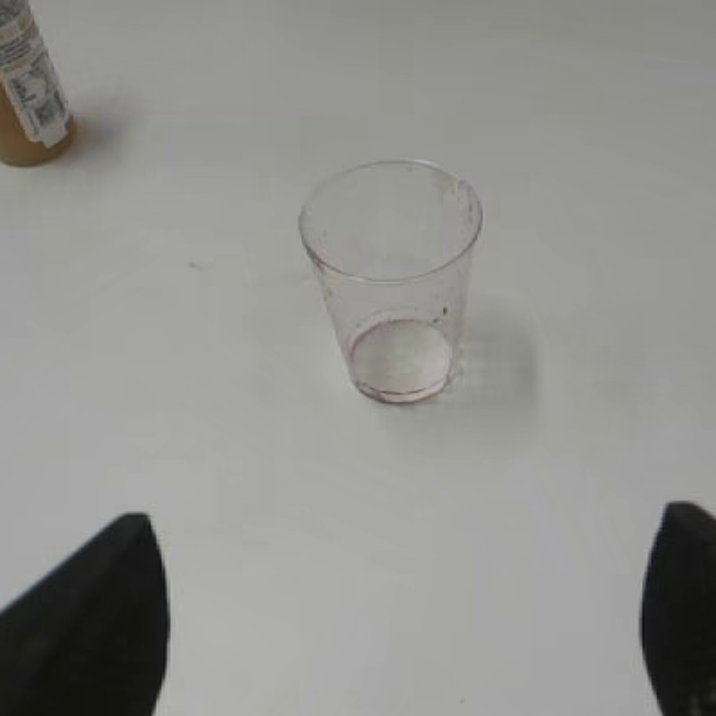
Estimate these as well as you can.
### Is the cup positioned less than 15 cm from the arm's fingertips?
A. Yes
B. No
B

